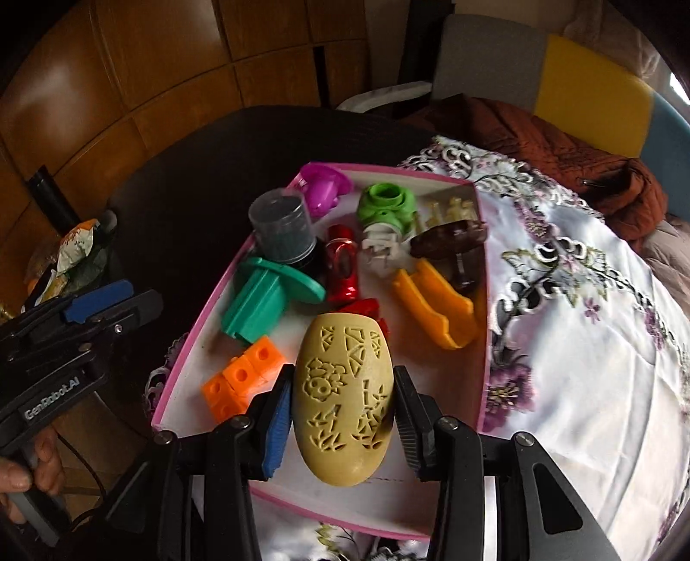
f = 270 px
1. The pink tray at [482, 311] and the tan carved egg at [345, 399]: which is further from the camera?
pink tray
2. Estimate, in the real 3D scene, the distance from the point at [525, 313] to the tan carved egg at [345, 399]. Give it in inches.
7.1
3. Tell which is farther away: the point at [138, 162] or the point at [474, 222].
point at [138, 162]
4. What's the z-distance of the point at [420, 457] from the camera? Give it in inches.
2.7
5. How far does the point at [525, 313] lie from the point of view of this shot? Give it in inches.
7.3
